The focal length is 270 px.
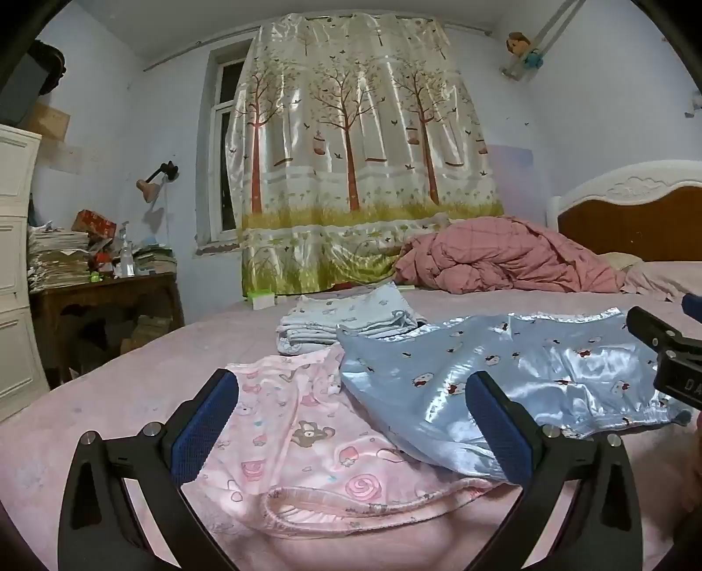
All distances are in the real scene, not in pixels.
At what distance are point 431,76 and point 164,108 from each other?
184.0 cm

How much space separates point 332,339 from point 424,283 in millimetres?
720

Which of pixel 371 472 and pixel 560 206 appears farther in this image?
pixel 560 206

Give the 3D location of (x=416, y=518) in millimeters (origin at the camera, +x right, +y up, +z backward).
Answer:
(43, -143, -124)

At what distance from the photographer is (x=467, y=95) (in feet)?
4.14

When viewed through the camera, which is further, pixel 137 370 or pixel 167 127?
pixel 167 127

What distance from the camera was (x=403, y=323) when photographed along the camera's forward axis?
53.2 centimetres

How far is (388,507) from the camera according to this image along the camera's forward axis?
12.1cm

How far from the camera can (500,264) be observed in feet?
3.20

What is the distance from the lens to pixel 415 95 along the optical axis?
1.22 metres

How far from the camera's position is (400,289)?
1.13 meters

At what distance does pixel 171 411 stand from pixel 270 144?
4.287ft

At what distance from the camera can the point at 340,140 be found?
131.3 centimetres

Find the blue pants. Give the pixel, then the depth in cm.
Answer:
(505, 374), 23.6 cm

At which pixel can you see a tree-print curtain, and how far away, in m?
(360, 154), 1.301 m

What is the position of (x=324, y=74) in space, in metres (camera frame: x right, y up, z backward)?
(-0.157, 1.349, -1.258)

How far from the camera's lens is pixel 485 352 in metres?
0.35

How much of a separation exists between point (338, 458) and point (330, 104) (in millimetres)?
1649

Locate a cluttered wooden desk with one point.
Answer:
(101, 299)

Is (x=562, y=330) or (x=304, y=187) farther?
(x=304, y=187)
